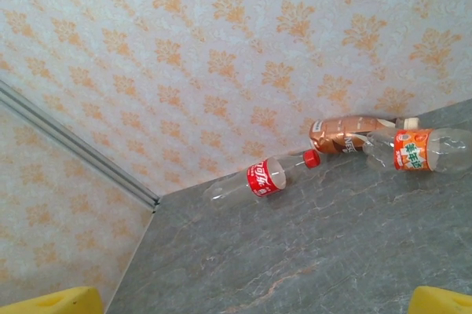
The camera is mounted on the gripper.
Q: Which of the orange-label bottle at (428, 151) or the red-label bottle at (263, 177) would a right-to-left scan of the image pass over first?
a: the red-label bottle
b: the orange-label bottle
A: b
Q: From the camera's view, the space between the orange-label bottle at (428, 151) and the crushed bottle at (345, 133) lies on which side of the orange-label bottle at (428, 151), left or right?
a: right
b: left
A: b
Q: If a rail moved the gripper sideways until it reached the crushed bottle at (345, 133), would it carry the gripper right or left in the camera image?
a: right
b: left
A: a
